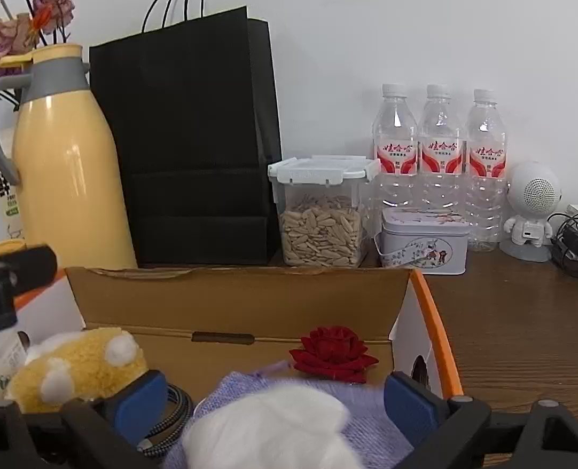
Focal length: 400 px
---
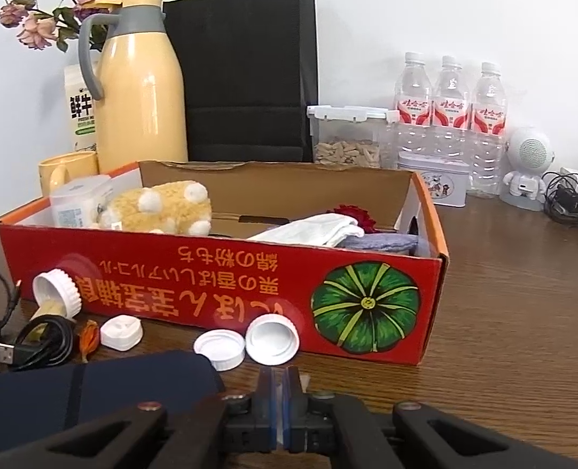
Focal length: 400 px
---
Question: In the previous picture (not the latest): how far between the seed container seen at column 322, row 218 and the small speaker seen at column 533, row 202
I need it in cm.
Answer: 29.8 cm.

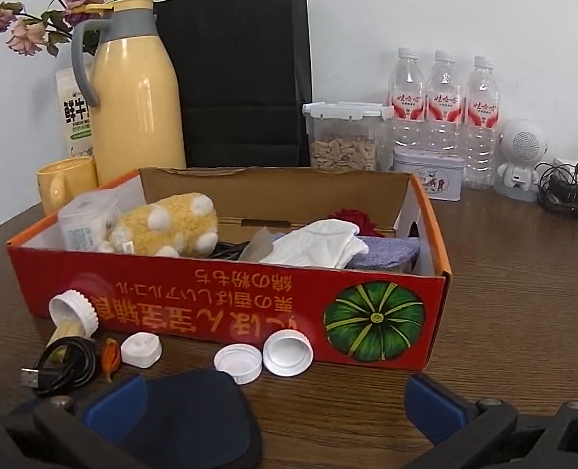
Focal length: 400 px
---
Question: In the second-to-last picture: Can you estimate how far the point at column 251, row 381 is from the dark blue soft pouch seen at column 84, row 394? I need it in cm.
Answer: 9.2 cm.

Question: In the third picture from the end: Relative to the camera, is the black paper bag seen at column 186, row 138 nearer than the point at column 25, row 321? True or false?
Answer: False.

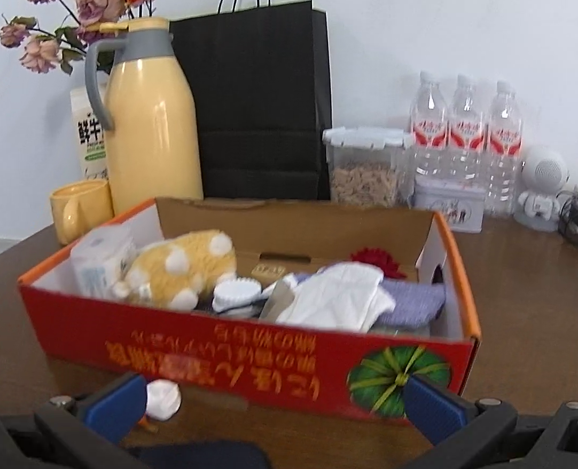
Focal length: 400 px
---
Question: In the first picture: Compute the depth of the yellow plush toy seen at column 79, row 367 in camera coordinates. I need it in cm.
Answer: 19.8 cm.

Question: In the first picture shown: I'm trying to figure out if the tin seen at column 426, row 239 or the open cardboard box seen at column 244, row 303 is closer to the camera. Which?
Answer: The open cardboard box.

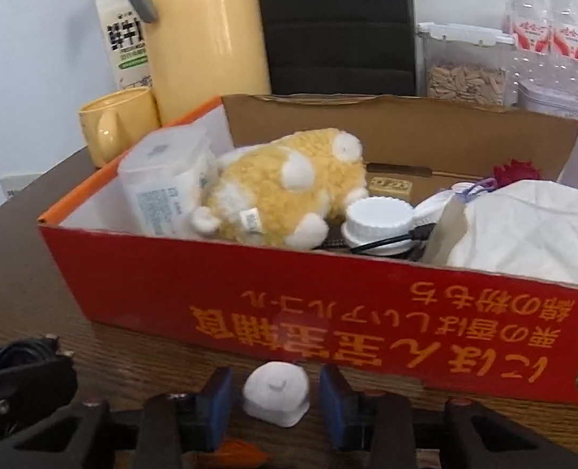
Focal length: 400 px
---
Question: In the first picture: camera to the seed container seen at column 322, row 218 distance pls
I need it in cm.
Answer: 46.2 cm.

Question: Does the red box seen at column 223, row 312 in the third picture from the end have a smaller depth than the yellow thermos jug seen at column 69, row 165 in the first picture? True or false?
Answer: True.

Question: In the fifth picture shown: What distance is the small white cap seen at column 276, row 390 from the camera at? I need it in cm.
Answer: 15.5 cm.

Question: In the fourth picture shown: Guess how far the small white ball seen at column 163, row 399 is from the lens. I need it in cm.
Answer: 23.4 cm.

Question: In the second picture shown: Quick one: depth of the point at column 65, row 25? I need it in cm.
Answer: 59.9 cm.

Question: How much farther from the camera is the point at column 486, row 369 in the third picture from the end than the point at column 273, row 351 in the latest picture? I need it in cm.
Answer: 6.2 cm.

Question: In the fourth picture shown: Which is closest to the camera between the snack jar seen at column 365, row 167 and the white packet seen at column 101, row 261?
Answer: The white packet.

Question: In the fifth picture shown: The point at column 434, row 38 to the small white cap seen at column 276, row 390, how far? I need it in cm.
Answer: 42.5 cm.

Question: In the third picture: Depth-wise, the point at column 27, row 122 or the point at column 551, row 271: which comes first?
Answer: The point at column 551, row 271.

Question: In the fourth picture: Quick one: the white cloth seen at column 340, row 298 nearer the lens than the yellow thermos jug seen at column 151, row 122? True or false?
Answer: True.

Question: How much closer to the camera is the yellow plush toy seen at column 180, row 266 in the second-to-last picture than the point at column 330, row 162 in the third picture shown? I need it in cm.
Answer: 29.7 cm.

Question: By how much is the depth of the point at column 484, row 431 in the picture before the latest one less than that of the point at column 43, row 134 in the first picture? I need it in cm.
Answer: 30.2 cm.

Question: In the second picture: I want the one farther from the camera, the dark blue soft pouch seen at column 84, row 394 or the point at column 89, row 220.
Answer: The point at column 89, row 220.

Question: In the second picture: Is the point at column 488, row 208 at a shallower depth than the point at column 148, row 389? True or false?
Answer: False.

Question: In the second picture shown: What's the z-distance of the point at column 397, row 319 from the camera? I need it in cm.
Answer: 20.8 cm.

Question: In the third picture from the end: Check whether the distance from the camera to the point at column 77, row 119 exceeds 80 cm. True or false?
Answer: False.

